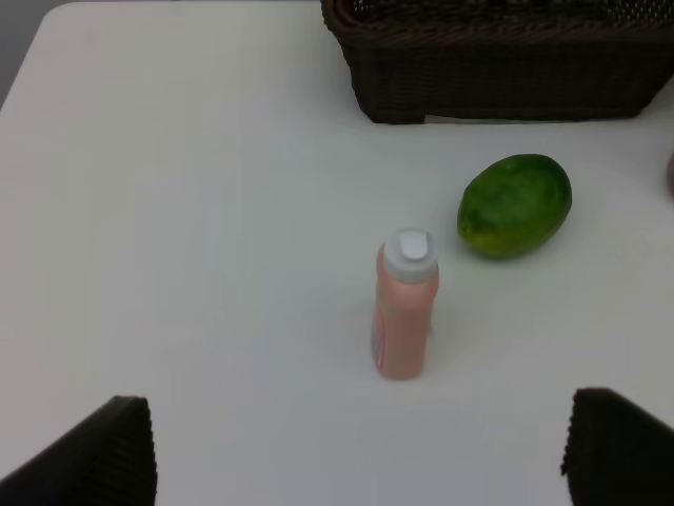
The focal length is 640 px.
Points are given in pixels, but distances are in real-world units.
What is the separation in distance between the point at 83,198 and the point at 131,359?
0.151m

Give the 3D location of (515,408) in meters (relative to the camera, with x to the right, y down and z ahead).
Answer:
(0.108, 0.096, 0.386)

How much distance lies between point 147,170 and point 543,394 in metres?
0.336

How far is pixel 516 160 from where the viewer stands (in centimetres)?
42.6

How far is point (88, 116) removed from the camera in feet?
1.805

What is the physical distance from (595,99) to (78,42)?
470 millimetres

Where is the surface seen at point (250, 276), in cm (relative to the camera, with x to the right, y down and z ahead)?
(-6.0, 2.0, 44.7)

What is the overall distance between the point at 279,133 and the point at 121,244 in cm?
16.0

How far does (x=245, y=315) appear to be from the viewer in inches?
16.80

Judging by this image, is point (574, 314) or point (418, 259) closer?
point (418, 259)

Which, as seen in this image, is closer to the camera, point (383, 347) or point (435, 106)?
point (383, 347)

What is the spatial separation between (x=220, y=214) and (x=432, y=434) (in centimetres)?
22.3

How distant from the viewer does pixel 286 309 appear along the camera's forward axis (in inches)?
16.92

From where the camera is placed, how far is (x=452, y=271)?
450 millimetres

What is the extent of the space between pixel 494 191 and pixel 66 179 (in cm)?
32.5

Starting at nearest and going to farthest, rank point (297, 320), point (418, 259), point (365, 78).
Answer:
point (418, 259), point (297, 320), point (365, 78)

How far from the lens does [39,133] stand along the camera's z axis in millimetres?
537

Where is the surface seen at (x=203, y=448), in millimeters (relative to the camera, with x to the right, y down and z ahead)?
(-76, 115, 371)

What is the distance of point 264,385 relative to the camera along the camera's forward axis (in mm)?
396

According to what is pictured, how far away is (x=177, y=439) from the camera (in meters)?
0.374

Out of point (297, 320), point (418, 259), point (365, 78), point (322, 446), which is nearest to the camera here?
point (418, 259)

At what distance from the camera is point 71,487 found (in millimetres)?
87
